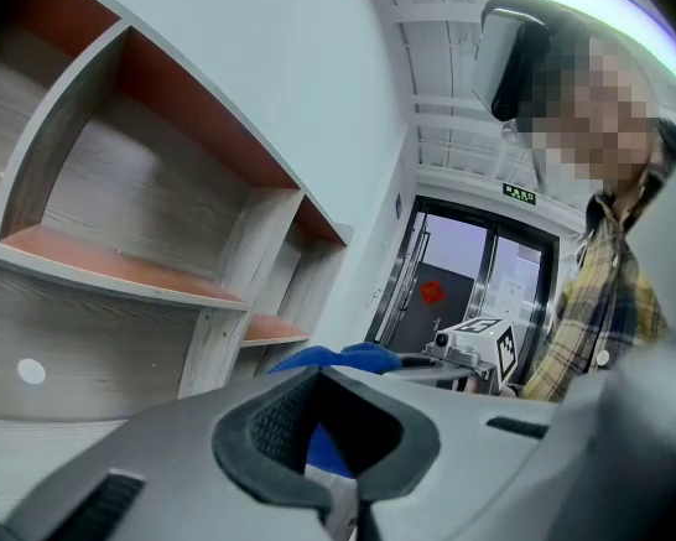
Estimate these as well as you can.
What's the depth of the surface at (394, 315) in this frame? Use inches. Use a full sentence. The depth of the surface at (394, 315) is 96.5 in.
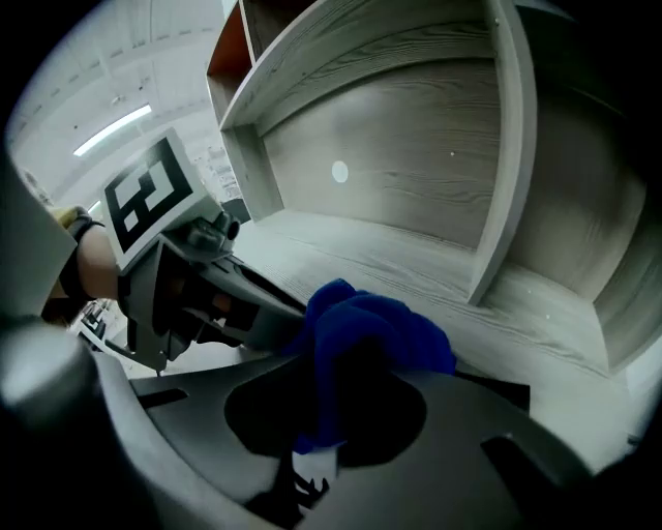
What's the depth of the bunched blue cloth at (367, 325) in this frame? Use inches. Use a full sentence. The depth of the bunched blue cloth at (367, 325) is 3.6 in.
